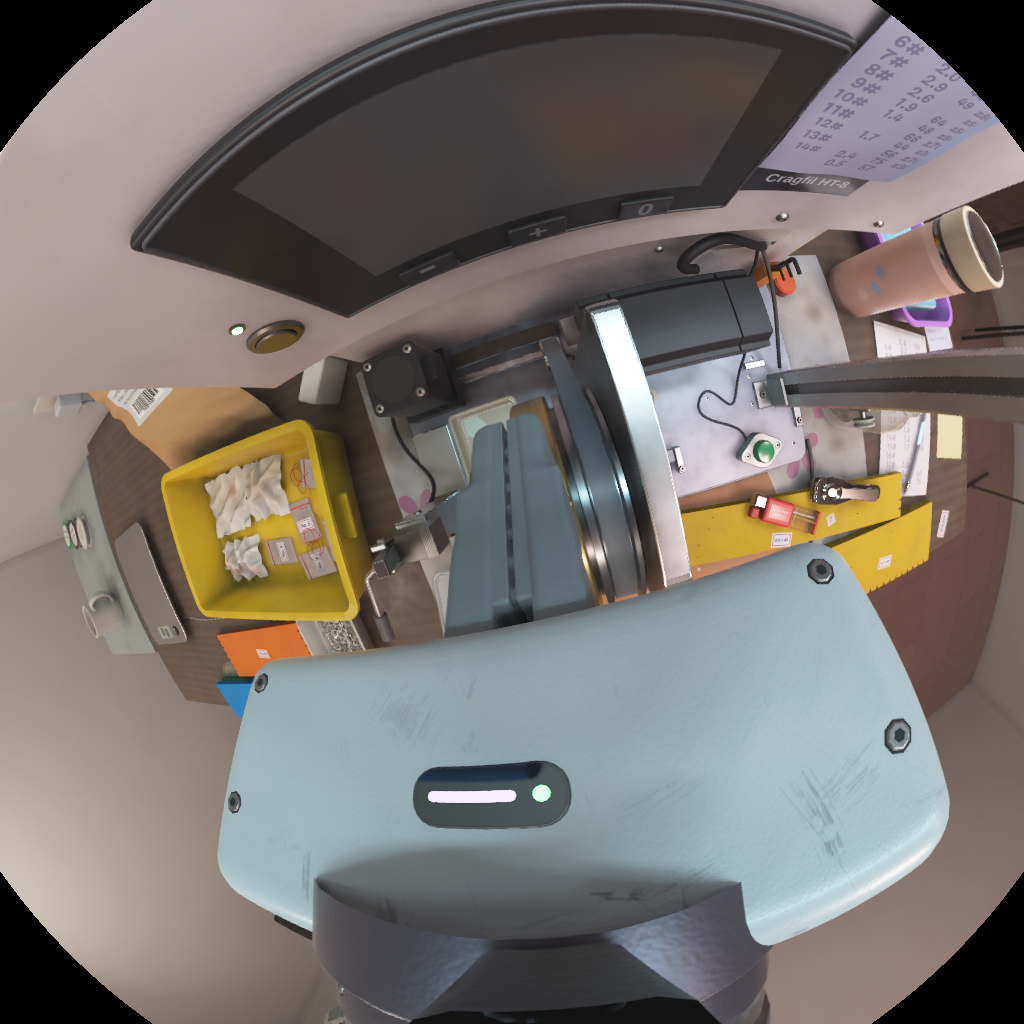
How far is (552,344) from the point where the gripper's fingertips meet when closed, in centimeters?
9.7

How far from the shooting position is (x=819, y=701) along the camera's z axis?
0.091 ft

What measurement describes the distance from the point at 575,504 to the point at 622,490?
20 millimetres

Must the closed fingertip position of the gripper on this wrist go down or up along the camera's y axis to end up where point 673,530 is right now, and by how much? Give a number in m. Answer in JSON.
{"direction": "down", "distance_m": 0.041}

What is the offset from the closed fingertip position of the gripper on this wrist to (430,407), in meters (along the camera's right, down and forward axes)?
(-0.062, -0.045, 0.134)

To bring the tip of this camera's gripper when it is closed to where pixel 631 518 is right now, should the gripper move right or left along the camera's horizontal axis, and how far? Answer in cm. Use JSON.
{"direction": "right", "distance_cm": 4.5}

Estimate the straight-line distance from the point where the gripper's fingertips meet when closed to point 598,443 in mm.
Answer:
35

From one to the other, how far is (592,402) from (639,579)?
0.255 ft

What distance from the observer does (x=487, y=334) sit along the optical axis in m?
0.290

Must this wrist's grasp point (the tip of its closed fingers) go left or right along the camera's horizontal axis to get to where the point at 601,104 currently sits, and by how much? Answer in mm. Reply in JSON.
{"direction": "right", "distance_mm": 17}

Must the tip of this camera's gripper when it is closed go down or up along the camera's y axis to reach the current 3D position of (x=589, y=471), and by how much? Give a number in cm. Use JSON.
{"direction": "down", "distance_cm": 2.0}

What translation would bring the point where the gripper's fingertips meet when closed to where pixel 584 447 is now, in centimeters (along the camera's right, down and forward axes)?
(2.8, 1.0, 0.2)

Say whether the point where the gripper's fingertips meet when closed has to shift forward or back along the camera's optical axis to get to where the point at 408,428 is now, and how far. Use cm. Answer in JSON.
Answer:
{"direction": "forward", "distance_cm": 18.4}

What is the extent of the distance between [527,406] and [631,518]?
0.069 meters

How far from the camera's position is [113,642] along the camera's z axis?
58.5 cm

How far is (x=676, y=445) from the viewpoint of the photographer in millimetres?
293

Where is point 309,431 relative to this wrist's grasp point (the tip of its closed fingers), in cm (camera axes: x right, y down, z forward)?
(-16.1, -2.9, 12.3)

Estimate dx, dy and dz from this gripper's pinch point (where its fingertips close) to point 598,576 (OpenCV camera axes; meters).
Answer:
(0.037, 0.063, 0.015)

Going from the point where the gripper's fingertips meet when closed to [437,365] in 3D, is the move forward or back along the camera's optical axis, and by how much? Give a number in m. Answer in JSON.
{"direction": "forward", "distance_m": 0.096}

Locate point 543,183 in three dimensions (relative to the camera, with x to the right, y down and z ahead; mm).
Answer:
(8, -80, 67)
